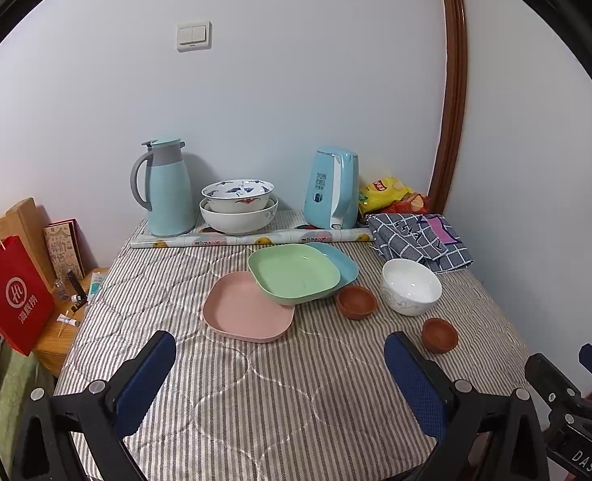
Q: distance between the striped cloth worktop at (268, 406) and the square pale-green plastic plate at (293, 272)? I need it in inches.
9.3 inches
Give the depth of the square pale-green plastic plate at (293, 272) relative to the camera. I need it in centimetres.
44.1 centimetres
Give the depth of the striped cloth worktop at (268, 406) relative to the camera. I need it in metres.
0.258 metres
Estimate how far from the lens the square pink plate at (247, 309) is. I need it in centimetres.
39.2 centimetres
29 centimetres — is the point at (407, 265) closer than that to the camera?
no
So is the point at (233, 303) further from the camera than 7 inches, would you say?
yes
